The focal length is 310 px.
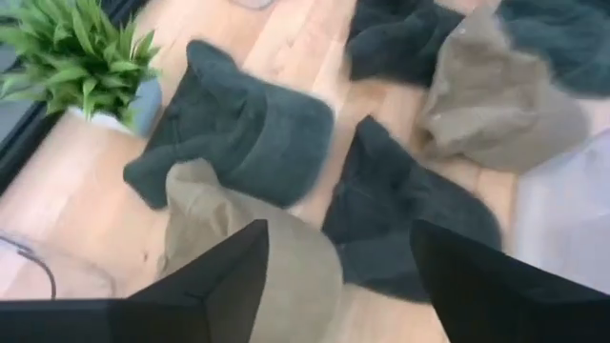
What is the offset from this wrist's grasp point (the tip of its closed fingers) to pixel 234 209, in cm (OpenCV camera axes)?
(-7.4, 1.1, 16.3)

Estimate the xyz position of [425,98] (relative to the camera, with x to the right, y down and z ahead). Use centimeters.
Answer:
(15.8, -10.2, 41.2)

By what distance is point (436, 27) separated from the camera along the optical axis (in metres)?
0.396

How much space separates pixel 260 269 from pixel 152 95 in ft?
1.047

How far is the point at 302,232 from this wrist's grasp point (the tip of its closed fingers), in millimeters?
198

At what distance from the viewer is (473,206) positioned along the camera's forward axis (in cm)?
32.8

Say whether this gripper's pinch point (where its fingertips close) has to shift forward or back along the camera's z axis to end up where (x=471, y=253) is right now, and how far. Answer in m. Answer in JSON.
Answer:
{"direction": "back", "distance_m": 0.034}

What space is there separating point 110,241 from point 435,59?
0.433 meters

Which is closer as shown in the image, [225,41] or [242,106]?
[242,106]

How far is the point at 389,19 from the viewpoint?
39.4cm

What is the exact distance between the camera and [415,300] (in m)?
0.311

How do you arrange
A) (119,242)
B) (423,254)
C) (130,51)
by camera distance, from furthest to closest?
(119,242), (130,51), (423,254)

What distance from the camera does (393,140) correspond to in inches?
13.68

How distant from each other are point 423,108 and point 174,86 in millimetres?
309

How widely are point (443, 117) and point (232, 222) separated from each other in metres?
0.253

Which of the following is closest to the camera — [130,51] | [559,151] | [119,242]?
[130,51]

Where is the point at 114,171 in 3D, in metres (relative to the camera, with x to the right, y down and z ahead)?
(-0.209, -0.003, 0.333)

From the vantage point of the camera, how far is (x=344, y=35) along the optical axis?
0.431 meters

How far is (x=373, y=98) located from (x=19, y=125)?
402 mm

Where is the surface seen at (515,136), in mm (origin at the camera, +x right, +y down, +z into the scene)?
(234, -43, 345)

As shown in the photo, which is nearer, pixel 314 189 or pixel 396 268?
pixel 396 268

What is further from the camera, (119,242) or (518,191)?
(518,191)

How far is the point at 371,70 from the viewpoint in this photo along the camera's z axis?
406 millimetres

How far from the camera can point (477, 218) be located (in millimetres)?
321

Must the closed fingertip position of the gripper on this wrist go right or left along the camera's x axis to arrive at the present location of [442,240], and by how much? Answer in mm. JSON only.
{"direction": "right", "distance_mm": 27}

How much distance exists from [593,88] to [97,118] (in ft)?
2.067

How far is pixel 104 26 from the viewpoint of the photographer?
0.831ft
